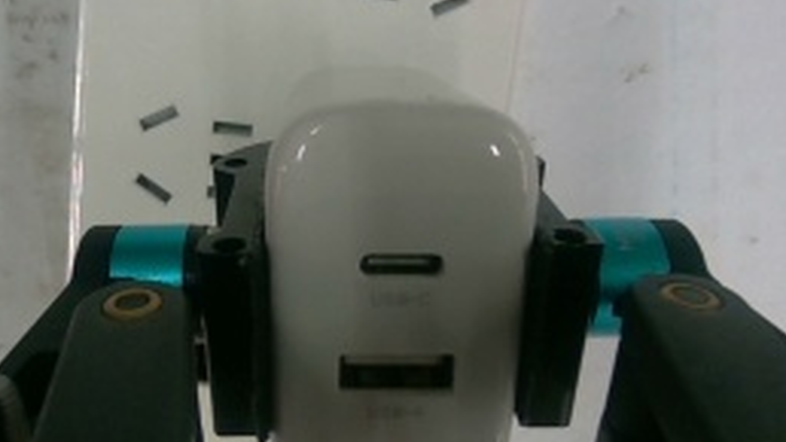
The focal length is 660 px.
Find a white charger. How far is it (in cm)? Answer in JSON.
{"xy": [403, 178], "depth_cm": 8.0}
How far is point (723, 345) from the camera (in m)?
0.066
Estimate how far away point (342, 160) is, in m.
0.080
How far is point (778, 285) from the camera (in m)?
0.179
